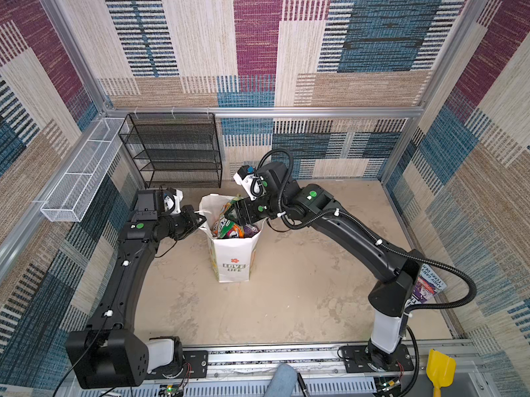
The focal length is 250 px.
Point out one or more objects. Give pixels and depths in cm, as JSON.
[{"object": "white wire mesh basket", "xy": [70, 200], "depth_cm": 71.3}, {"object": "black wire shelf rack", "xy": [169, 150], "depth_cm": 112.9}]
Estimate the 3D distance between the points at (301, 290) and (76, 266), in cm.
74.4
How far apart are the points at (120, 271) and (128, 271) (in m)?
0.015
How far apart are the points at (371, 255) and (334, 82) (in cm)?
70.2
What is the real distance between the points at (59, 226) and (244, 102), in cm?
73.9
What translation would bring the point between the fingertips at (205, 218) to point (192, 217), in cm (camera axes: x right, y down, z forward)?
-1.5, -0.9, -10.2
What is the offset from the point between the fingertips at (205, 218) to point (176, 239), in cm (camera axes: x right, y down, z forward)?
-7.1, 5.6, -6.6
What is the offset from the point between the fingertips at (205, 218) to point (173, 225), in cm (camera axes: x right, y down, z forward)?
-5.6, 1.1, -13.4
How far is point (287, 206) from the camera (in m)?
0.543
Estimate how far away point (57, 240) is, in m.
0.723
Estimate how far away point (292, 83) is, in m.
0.914
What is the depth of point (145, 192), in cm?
59.1
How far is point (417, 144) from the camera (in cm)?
103.4
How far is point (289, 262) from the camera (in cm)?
95.6
